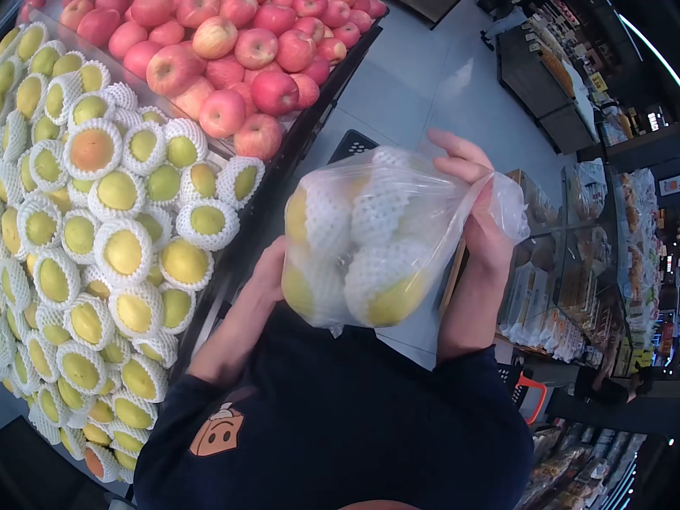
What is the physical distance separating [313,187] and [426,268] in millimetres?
121

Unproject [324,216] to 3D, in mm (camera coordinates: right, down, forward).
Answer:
(-13, -33, 220)

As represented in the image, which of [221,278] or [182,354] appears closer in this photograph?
[182,354]

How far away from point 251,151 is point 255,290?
0.745 feet

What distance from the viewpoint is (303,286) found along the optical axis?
10.13 inches

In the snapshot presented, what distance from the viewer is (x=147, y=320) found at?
0.296 m

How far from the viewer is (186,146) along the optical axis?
34.7cm

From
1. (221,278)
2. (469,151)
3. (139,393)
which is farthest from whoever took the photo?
(221,278)

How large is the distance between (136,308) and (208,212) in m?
0.187

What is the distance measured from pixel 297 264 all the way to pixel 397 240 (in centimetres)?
10.0

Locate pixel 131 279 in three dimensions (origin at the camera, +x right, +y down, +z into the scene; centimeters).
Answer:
(-27.8, 3.8, 27.0)

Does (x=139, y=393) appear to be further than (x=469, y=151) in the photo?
Yes

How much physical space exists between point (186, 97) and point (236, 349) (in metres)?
0.411

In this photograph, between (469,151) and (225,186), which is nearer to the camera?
(469,151)

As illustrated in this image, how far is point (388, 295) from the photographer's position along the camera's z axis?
21.3cm

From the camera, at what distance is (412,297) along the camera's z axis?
0.219 metres

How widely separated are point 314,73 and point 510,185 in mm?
482

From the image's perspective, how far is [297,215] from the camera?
0.786 feet

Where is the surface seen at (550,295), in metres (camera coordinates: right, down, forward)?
(1.087, 0.226, 1.031)

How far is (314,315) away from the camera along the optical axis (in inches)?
10.66

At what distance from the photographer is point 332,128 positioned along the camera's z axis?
4.910 feet

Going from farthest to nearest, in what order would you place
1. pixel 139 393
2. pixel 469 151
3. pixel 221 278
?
pixel 221 278
pixel 139 393
pixel 469 151

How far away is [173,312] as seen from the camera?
34.3 cm
